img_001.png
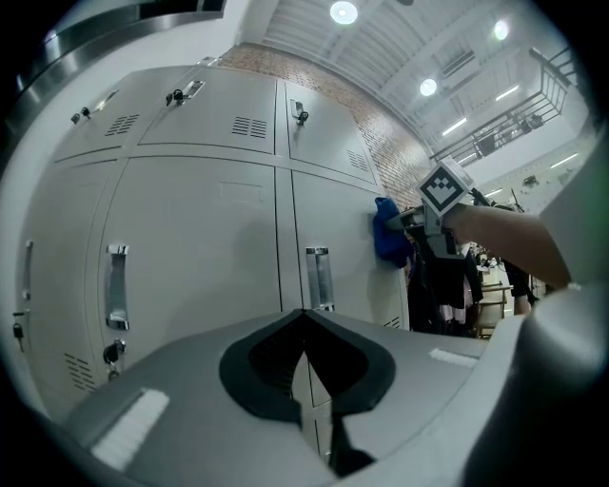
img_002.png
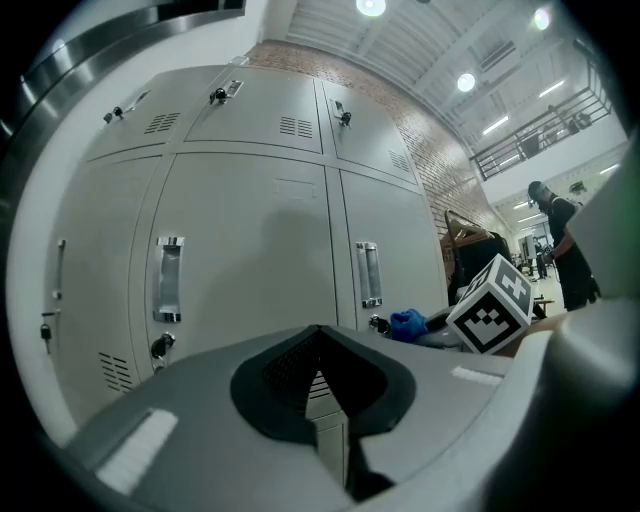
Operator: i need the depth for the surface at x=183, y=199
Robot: 16.3 cm
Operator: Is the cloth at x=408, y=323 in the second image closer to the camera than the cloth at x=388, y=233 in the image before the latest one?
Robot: yes
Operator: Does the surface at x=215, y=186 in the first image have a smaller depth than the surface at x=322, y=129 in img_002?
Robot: yes
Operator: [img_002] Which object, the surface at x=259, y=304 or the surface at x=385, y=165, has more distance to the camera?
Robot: the surface at x=385, y=165
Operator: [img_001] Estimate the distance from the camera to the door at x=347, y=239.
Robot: 26.6 cm
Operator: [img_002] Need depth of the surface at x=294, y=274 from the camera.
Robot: 19.9 cm
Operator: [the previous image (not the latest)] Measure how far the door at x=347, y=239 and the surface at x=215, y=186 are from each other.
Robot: 24.0 cm
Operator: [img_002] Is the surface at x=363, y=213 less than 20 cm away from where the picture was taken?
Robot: no
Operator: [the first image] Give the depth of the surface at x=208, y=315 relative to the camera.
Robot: 14.4 cm
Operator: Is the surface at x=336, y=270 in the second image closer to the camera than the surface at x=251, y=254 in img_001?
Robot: no
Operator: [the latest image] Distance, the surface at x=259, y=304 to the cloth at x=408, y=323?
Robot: 21.5 cm
